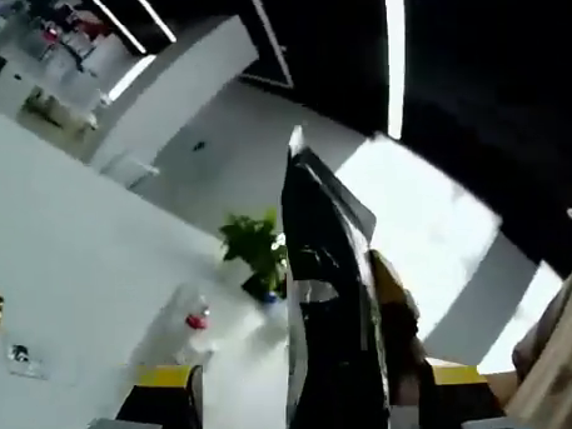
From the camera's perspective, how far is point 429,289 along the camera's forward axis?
2080 mm

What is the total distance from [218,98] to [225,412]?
387.4cm

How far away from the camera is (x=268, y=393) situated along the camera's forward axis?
1.709ft

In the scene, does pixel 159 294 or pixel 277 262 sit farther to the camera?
pixel 277 262

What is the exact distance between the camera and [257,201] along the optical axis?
9.327 ft

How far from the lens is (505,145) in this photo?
6.007 ft

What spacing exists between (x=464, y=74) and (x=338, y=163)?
165.3 centimetres

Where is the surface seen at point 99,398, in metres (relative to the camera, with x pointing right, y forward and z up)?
(-0.243, 0.208, -0.214)

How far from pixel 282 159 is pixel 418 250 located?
175.5cm

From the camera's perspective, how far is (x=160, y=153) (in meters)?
3.343

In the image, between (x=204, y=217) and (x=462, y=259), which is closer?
(x=462, y=259)

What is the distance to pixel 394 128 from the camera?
2547mm

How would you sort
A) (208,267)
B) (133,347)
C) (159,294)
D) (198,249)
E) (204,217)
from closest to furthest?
(133,347)
(159,294)
(208,267)
(198,249)
(204,217)

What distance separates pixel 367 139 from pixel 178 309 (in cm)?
295.4

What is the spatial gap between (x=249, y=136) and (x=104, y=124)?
1.743 m

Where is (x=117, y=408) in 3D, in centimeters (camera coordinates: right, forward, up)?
(-22.4, 21.6, -23.2)

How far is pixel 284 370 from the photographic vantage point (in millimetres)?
707

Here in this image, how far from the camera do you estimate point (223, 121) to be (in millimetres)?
3330

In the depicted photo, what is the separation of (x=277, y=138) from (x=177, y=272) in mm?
2559

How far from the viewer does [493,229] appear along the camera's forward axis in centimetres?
211.3

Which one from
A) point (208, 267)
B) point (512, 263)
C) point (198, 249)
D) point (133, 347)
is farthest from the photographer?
point (512, 263)

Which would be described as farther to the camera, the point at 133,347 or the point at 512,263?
the point at 512,263

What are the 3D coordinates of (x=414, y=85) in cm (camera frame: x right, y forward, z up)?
(122.9, 218.3, 132.7)
